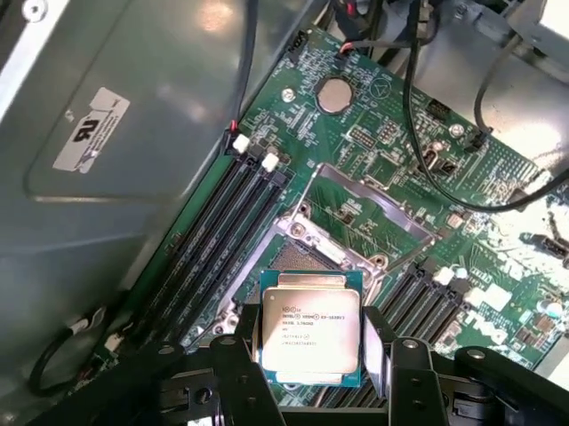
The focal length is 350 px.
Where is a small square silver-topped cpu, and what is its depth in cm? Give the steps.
Location: (311, 319)
Opposite edges: (262, 325), (359, 325)
Size in pixels = 359 - 262 = 97 px
True size ≈ 3.9 cm
Depth = focal length * true size / size in pixels = 350 * 3.9 / 97 = 14.1 cm
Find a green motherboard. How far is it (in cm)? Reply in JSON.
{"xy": [516, 279], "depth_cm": 20.3}
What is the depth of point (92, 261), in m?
0.17
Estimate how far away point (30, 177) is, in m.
0.10
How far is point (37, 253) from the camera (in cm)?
13.2
